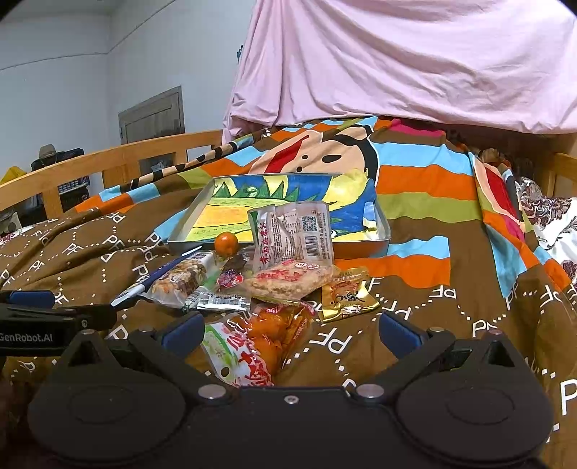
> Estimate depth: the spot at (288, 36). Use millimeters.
865 millimeters
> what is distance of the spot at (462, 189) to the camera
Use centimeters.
46.8 centimeters
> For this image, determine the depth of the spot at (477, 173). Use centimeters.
45.0 centimeters
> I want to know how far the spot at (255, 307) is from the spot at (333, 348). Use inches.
3.6 inches
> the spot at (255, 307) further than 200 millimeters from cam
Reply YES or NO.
YES
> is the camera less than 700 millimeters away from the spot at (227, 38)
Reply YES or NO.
NO
